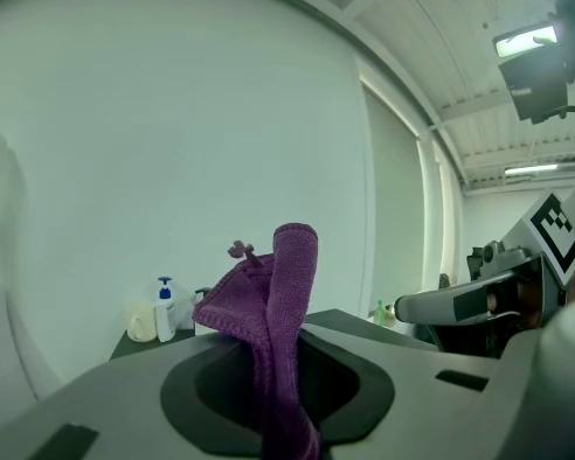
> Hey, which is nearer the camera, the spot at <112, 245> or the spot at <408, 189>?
spot at <112, 245>
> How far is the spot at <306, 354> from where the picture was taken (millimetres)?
80
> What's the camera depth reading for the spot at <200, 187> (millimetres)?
499
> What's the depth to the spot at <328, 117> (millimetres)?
823
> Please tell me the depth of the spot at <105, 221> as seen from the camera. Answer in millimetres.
342
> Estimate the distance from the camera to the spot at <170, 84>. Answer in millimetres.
425
